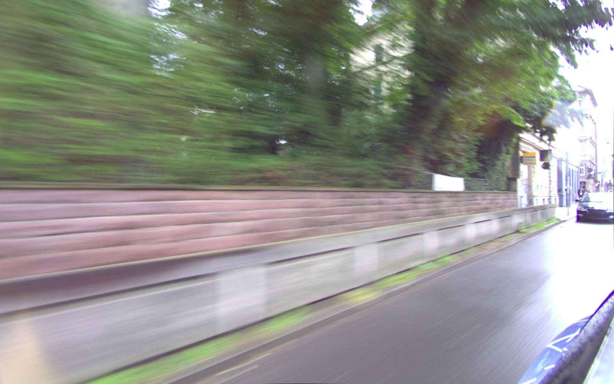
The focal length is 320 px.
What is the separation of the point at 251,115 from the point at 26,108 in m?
3.66

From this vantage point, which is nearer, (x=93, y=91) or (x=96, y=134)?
(x=96, y=134)

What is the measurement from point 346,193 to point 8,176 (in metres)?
5.83

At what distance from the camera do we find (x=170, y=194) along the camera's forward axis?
15.0ft

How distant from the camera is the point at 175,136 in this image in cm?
529

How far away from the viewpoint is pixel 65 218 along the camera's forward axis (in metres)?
3.74

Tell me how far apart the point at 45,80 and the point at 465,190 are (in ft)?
42.2

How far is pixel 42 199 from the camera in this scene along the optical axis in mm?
3601

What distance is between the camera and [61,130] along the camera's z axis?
15.0 ft

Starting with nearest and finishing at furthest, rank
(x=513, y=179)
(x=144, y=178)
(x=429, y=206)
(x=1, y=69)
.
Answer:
(x=1, y=69), (x=144, y=178), (x=429, y=206), (x=513, y=179)

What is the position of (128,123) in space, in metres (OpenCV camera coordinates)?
(-2.57, -0.92, 4.67)

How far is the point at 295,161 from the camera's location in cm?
701

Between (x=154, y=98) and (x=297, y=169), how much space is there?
10.4 ft

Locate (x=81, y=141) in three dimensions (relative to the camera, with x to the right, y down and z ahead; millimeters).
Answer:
(-2990, -610, 4277)

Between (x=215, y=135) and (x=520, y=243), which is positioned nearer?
(x=215, y=135)

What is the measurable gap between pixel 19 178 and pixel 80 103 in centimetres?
119

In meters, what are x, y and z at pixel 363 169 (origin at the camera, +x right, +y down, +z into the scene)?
(1.74, -0.53, 9.19)

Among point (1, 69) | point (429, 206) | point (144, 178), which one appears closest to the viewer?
point (1, 69)

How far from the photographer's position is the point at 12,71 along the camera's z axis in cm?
376

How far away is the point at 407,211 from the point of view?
9.36 m

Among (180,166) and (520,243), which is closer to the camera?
(180,166)

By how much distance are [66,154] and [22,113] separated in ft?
2.33

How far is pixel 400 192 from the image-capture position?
9.13 metres
